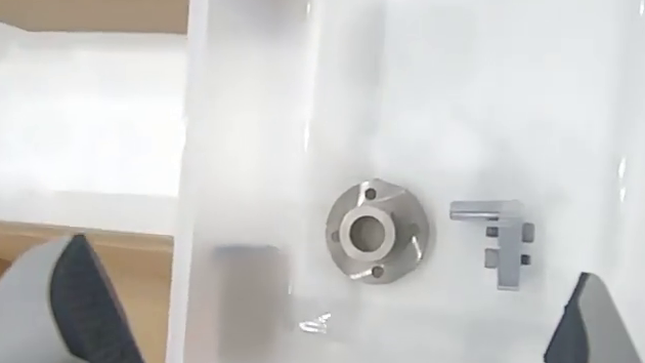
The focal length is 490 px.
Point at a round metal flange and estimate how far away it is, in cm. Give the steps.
Pixel: (377, 227)
Endpoints: (377, 179), (377, 283)
Size in the image = 283 - 179 = 104 px
Actual size: about 5.4 cm
Depth = focal length * actual size / size in the image = 490 * 5.4 / 104 = 25.4 cm
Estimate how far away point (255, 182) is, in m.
0.253
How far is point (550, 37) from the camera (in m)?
0.231
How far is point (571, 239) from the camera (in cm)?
23.2
